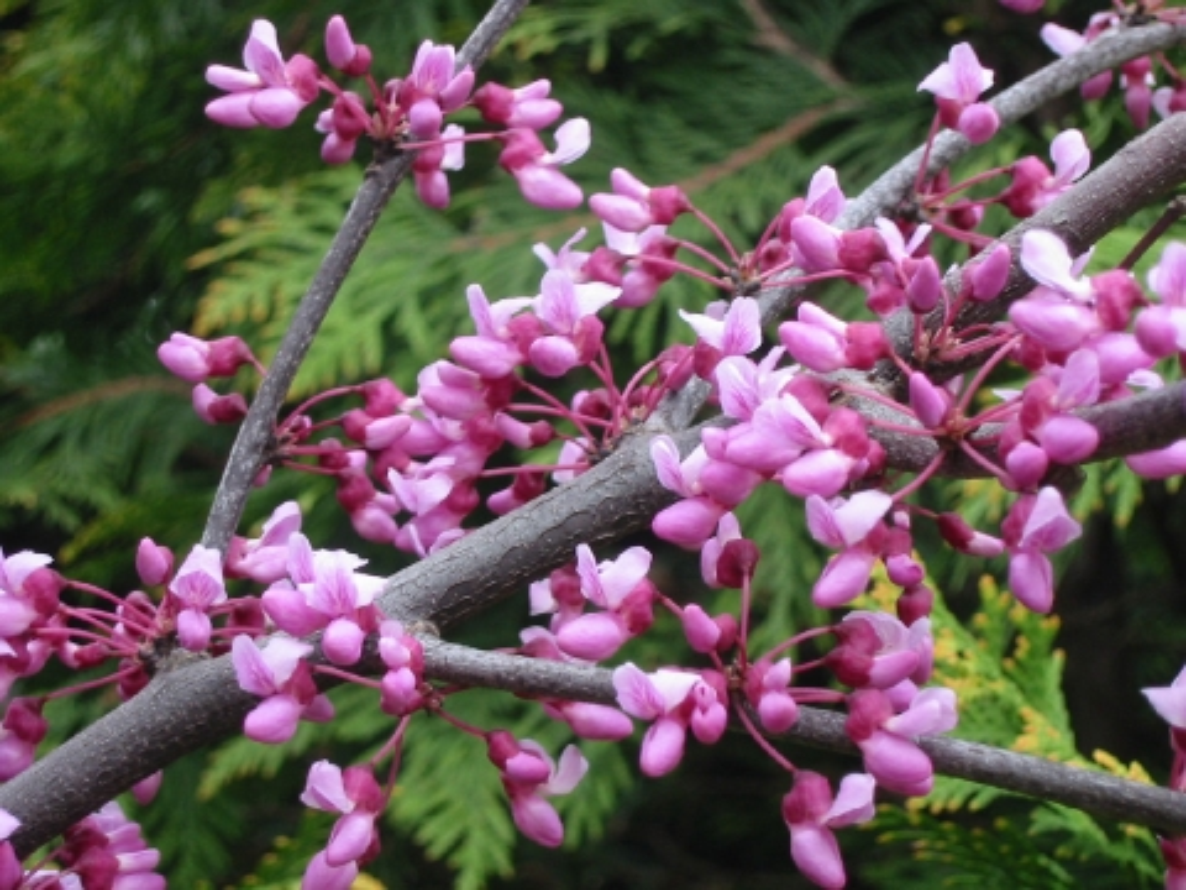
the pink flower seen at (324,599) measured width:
10 millimeters
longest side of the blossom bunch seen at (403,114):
46 millimeters
